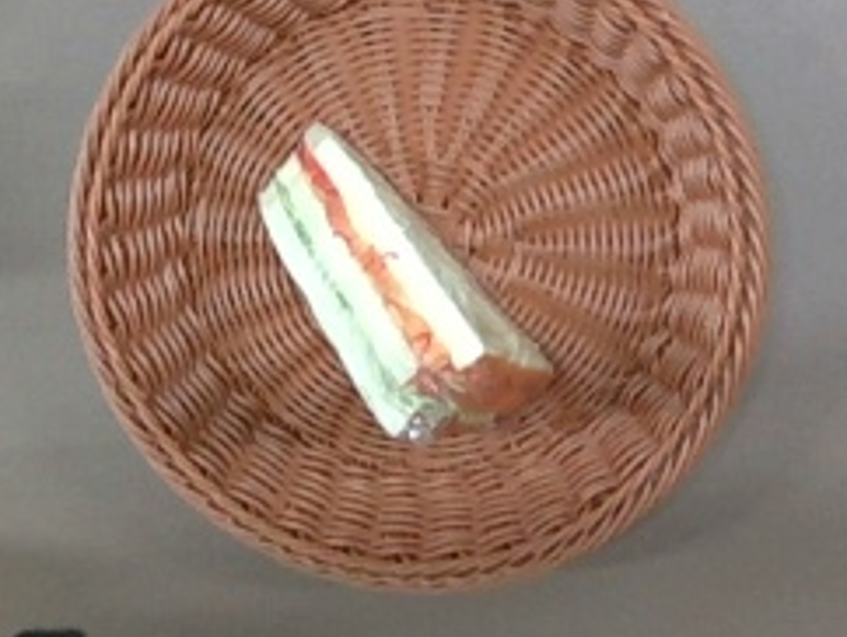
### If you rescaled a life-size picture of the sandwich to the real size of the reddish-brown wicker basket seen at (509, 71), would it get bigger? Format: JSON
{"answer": "yes"}

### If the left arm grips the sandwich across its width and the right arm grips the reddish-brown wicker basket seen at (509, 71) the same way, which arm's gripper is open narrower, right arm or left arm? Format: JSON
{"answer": "left arm"}

